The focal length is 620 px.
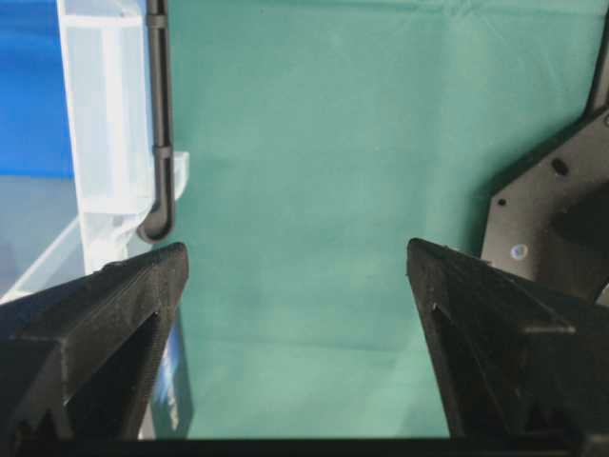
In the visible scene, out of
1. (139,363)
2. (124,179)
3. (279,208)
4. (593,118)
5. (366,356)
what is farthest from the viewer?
(366,356)

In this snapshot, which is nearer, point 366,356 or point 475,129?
point 475,129

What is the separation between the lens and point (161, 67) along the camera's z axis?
0.284 metres

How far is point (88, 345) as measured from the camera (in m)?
0.099

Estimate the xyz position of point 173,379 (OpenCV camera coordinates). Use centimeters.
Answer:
(-9.5, 10.6, 45.8)

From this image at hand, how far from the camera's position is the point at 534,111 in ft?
1.256

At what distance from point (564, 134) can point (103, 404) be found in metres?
0.341

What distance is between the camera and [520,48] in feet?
1.208

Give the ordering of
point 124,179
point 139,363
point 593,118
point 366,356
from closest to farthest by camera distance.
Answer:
1. point 139,363
2. point 124,179
3. point 593,118
4. point 366,356

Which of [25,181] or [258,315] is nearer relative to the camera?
[25,181]

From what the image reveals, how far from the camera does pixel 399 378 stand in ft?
1.534

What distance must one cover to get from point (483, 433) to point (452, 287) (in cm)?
2.8

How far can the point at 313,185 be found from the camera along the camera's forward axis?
0.408 meters

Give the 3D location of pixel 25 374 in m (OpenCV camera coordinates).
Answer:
(-0.036, 0.018, 0.081)

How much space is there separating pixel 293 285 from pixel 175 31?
0.185 meters

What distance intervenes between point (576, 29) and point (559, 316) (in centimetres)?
32.0

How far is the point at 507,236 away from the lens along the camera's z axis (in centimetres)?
39.4

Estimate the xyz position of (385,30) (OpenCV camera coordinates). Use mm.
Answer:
(50, -122, 368)

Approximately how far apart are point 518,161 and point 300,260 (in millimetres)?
158

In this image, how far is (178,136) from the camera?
1.306 ft

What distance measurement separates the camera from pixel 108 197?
23.8 cm

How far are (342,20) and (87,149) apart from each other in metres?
0.197
